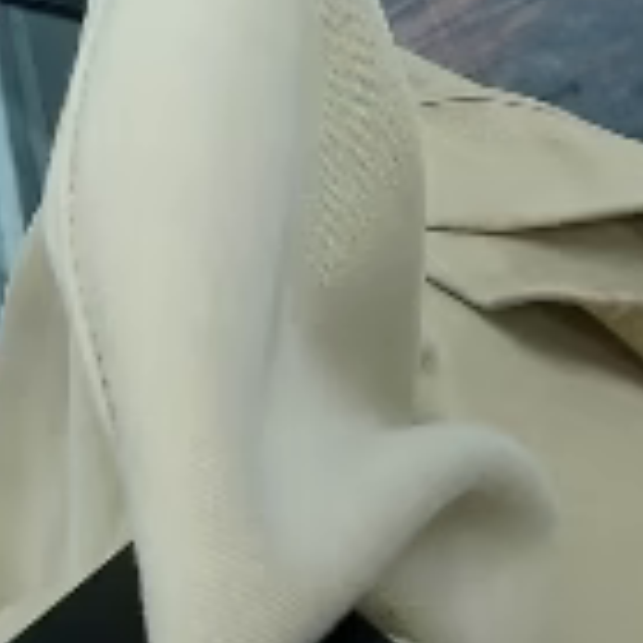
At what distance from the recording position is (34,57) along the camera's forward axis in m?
0.784

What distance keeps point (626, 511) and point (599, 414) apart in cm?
4.4

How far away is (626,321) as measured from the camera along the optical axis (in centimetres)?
41.8

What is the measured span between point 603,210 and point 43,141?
390mm

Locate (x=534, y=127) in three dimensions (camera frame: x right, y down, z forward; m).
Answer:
(0.098, -0.090, 0.523)

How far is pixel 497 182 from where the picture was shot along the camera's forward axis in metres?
0.508

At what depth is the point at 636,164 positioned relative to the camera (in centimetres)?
47.9

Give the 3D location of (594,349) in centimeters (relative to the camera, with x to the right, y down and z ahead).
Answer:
(10.5, 1.1, 42.8)

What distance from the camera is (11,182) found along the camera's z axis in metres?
0.681

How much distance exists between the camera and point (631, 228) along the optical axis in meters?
0.463

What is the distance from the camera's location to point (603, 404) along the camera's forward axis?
40.8 centimetres

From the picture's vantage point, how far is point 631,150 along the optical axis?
1.596ft

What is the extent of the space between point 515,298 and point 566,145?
9.3 cm

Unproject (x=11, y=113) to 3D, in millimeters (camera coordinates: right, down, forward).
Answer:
(-218, -147, 744)

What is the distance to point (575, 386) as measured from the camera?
1.373 ft
